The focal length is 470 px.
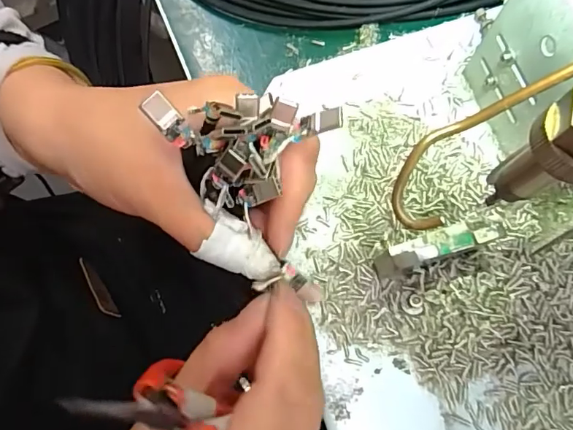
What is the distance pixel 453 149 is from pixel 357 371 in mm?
124

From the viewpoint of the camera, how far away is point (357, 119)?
256mm

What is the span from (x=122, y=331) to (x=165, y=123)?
0.25 meters

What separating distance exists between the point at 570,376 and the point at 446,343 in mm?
59

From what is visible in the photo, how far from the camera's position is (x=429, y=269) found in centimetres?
22.6

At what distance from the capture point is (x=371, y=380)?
222 mm

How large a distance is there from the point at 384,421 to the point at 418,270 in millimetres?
71

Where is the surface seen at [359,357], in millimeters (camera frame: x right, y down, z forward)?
(35, 68, 224)

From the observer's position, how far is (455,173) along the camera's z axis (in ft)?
0.81

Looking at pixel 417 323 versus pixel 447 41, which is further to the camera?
pixel 447 41

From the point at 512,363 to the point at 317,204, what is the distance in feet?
0.39

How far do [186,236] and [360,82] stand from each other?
0.474ft

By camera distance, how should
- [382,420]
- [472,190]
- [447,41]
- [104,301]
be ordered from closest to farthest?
1. [382,420]
2. [472,190]
3. [447,41]
4. [104,301]

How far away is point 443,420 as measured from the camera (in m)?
0.22

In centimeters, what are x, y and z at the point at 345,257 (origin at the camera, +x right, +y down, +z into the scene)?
(2.9, 2.1, 23.5)

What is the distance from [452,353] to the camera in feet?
0.72

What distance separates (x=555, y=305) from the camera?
0.740 ft

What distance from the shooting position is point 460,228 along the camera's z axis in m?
0.20

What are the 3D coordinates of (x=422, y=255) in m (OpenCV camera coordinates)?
(0.055, 0.017, 0.192)

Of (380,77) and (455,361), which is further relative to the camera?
(380,77)

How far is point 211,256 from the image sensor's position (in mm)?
172

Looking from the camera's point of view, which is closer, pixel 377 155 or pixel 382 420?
pixel 382 420

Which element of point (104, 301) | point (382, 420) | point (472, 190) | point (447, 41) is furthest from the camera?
point (104, 301)
